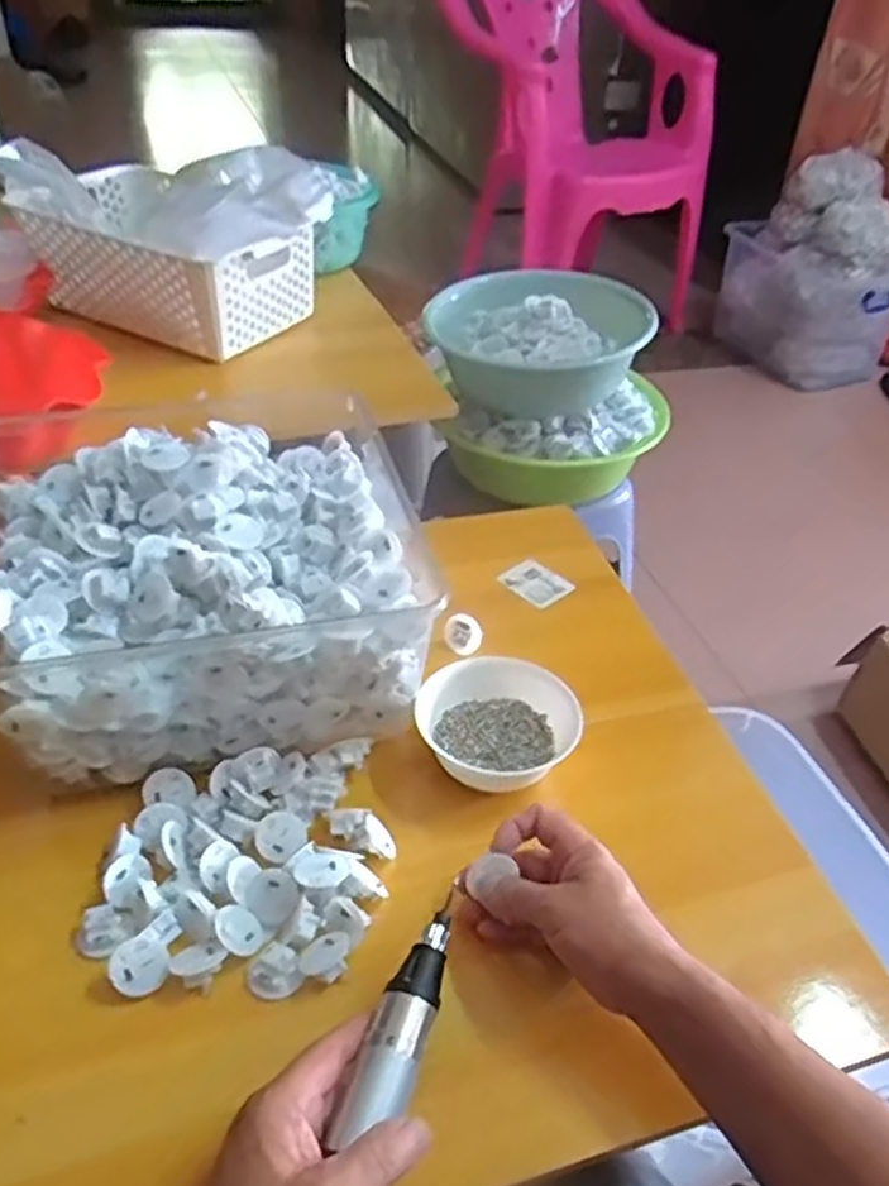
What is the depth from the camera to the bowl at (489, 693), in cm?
66.7
